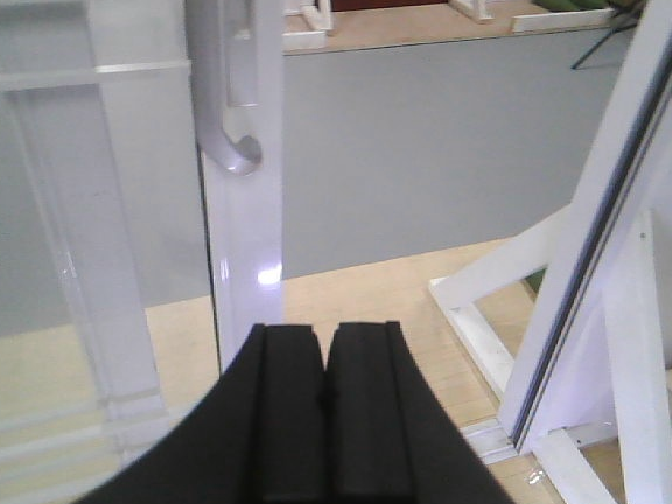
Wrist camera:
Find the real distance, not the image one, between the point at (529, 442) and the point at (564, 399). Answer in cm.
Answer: 11.8
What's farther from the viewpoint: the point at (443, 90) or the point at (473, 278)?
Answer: point at (443, 90)
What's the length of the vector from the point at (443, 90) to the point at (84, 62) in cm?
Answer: 225.5
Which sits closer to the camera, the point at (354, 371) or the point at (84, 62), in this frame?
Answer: point at (354, 371)
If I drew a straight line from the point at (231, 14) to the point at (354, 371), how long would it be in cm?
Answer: 43.1
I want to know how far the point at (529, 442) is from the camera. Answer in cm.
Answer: 113.8
